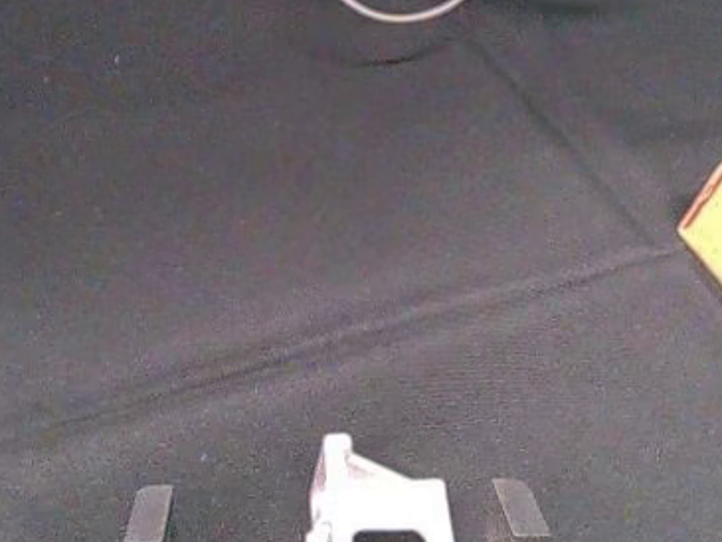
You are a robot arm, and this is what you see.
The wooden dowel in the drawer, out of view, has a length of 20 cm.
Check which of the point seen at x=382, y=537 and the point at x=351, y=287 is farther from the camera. The point at x=351, y=287
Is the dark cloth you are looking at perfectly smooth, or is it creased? The dark cloth is creased, with visible fold lines running across it.
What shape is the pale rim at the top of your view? The part of the rim that is visible is a curved arc, as if it were part of a circle.
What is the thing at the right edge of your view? It is a yellow object with a reddish edge, only partly in view, so I can't tell exactly what it is.
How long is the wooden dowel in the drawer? 20 cm.
